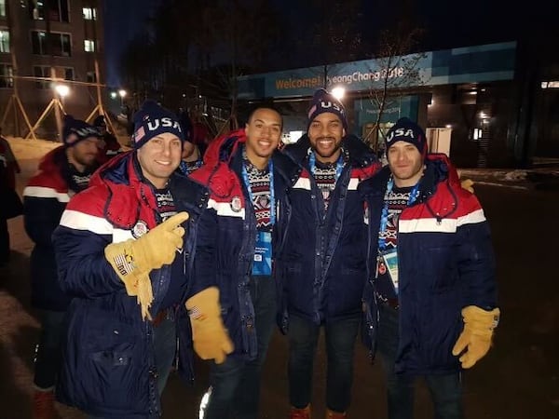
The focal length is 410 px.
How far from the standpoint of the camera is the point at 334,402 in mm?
2994

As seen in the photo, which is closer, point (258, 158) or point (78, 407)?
point (78, 407)

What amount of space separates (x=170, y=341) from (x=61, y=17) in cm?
3938

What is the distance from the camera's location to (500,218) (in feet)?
33.2

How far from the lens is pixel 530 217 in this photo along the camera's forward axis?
33.9ft

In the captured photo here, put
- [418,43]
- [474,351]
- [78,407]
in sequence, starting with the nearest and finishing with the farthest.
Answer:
[78,407] < [474,351] < [418,43]

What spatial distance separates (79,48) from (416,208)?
39623 mm

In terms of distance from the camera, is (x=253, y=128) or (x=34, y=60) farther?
(x=34, y=60)

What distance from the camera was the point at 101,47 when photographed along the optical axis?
36250 mm

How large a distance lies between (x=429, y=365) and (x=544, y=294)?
161 inches

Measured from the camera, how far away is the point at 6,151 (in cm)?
657

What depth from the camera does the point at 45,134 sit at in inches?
1029

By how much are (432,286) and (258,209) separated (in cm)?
121

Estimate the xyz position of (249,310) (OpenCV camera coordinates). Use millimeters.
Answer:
(-197, 657, 2670)

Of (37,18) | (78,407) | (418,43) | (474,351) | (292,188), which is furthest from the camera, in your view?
(37,18)

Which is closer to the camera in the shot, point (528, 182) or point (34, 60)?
point (528, 182)

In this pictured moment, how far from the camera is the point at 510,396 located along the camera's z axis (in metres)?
3.44

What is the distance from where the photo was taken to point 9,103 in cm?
2300

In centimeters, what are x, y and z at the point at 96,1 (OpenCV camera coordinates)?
(-1519, -1728, 3409)

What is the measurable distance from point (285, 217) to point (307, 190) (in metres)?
0.25

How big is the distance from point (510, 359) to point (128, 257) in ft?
12.6

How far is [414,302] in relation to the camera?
2.48 meters

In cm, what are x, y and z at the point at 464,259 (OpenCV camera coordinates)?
(110, 30, 244)
